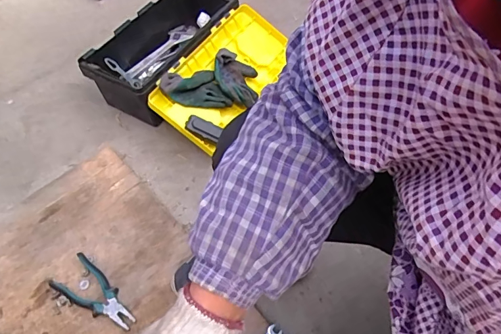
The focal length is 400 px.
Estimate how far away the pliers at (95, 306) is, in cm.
79.9
